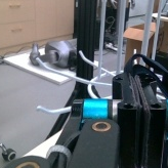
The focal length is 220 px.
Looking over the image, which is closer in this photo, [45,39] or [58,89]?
[58,89]

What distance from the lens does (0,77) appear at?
2307 millimetres

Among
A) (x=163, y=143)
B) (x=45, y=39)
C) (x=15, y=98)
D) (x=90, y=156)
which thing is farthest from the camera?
(x=45, y=39)

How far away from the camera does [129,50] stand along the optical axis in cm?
215.7

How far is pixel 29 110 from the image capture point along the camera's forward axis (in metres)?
1.774

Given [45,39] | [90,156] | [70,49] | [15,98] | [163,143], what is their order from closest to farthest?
[90,156]
[163,143]
[15,98]
[70,49]
[45,39]

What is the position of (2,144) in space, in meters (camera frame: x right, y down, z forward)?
(-0.445, 0.338, 1.295)

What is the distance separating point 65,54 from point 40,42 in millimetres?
958

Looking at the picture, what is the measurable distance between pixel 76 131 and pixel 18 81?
223.0 centimetres

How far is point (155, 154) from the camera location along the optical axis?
8.2 cm

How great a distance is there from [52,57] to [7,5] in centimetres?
87.9

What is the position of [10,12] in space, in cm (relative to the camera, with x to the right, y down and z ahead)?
(-84.7, -83.6, 271.4)

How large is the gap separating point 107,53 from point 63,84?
118.9 cm

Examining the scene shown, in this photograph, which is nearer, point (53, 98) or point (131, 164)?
point (131, 164)

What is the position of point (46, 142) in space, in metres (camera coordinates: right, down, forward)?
(-0.076, 0.123, 0.477)

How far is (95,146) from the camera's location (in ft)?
0.207

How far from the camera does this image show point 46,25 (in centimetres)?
315.7

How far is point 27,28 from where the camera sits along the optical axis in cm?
294.1

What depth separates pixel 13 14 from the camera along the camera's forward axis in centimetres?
275.2

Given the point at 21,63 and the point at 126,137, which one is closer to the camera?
the point at 126,137

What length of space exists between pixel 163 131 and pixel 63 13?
343.7 cm

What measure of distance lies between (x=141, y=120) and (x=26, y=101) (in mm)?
1872

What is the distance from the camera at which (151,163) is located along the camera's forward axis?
83 mm
